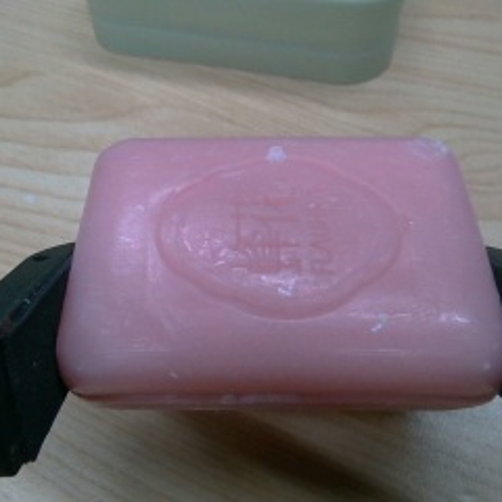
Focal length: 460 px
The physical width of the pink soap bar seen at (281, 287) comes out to 5.1 cm.
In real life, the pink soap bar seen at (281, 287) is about 7.3 cm long.
